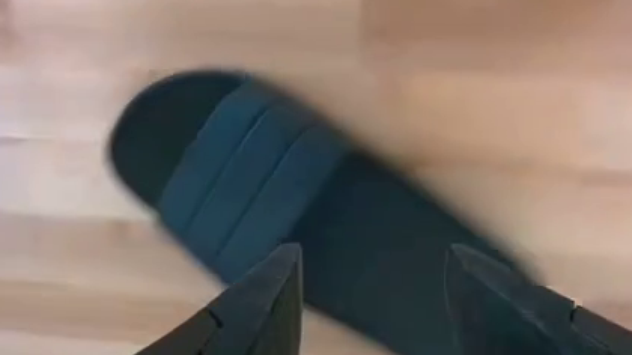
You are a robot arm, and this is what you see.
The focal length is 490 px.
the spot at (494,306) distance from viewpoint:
81 mm
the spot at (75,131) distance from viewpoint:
297 mm
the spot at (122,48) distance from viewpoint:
288 mm
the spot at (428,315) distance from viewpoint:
239 mm
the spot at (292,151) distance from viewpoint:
221 mm
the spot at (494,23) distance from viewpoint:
250 mm
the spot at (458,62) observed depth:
254 mm
